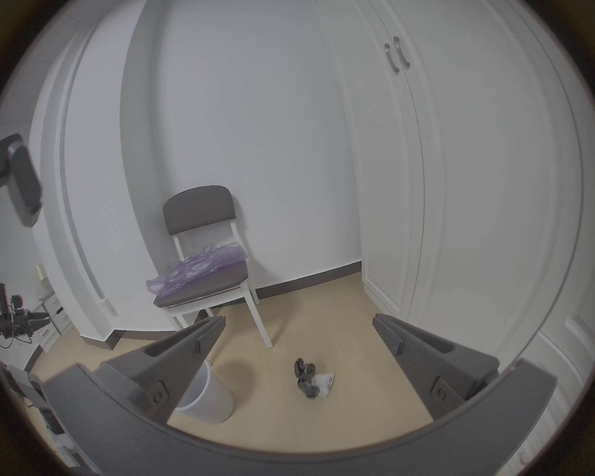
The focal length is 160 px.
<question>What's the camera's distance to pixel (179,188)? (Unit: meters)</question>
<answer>Approx. 0.771m.</answer>
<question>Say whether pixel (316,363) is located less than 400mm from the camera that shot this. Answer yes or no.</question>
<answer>No.</answer>
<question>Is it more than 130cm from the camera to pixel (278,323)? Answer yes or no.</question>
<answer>No.</answer>
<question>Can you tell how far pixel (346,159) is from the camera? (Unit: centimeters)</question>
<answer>Approx. 88.1cm.</answer>
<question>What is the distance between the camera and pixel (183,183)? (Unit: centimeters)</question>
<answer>Approx. 76.8cm.</answer>
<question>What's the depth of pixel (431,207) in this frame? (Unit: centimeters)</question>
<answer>Approx. 35.0cm.</answer>
